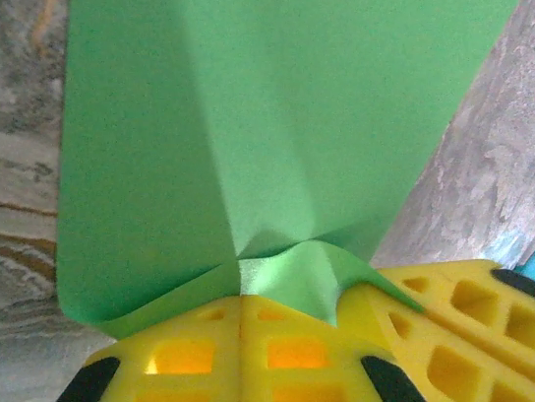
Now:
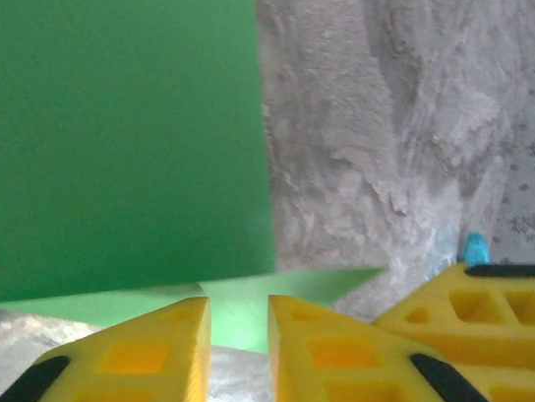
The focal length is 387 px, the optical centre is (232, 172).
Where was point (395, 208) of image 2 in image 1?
[501, 214]
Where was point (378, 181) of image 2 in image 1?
[504, 185]
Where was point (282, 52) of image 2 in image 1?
[509, 19]
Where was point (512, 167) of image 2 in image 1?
out of view
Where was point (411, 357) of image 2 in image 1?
on the gripper
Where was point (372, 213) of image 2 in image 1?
[483, 217]
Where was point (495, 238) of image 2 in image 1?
out of view
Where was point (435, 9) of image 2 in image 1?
out of view
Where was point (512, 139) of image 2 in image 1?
out of view
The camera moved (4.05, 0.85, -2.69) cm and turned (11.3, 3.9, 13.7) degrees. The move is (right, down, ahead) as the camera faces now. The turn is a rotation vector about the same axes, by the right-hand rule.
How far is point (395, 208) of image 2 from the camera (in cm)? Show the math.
In image 1: (501, 214)
Lens distortion: small
With the camera's turn undone = (501, 214) rotated by (-11.3, -3.9, -13.7) degrees = (481, 228)
Shift in x = 481 − 395 = 86 px
Pixels from centre = 481 − 232 = 249 px
Depth = (focal length × move right − pixels from centre × move ahead) ÷ shift = (387 × 4.05 − 249 × (-2.69)) ÷ 86 = (1567.35 − (-669.81)) ÷ 86 = 2237.16 ÷ 86 = 26.0 cm
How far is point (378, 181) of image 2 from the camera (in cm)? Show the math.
In image 1: (504, 185)
Lens distortion: small
With the camera's turn undone = (504, 185) rotated by (-11.3, -3.9, -13.7) degrees = (473, 199)
Shift in x = 473 − 378 = 95 px
Pixels from centre = 473 − 232 = 241 px
Depth = (focal length × move right − pixels from centre × move ahead) ÷ shift = (387 × 4.05 − 241 × (-2.69)) ÷ 95 = (1567.35 − (-648.29)) ÷ 95 = 2215.64 ÷ 95 = 23.3 cm
